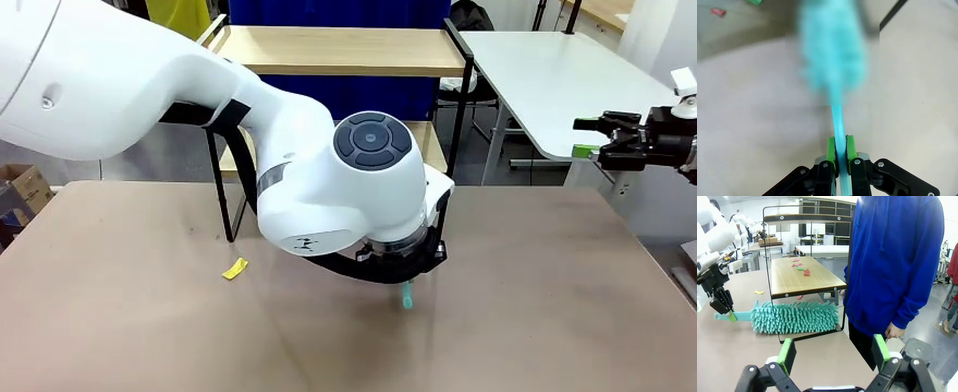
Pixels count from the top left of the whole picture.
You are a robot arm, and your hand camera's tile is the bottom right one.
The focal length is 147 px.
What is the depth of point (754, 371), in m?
0.083
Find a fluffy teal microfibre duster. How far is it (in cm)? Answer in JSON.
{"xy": [795, 317], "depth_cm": 44.4}
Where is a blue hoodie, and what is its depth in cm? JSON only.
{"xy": [892, 256], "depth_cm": 37.8}
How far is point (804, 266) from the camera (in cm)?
55.0
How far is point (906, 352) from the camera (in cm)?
91.0
